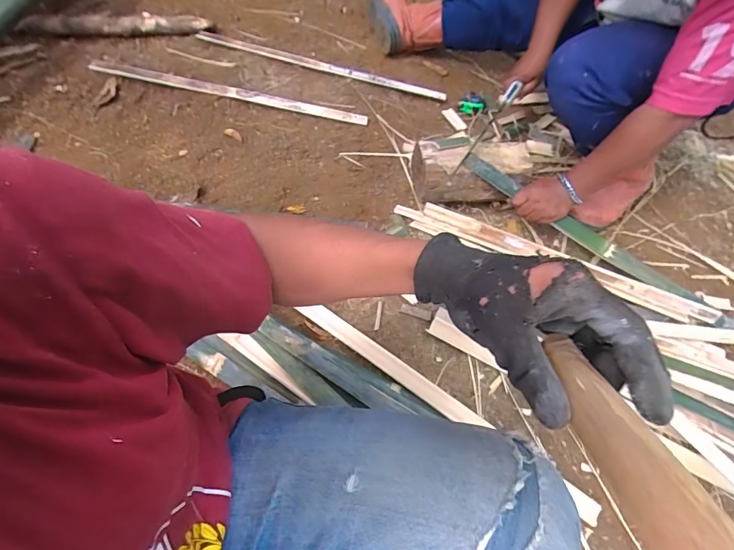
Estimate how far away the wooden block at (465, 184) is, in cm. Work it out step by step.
Endpoints: (409, 167), (537, 169)
Real span ≈ 30.3 cm
Apparent span = √((537 − 409)² + (169 − 167)²) = 128 px
Focal length ≈ 390 px
Depth = focal length × real span ÷ apparent span = 390 × 30.3 ÷ 128 = 92.3 cm
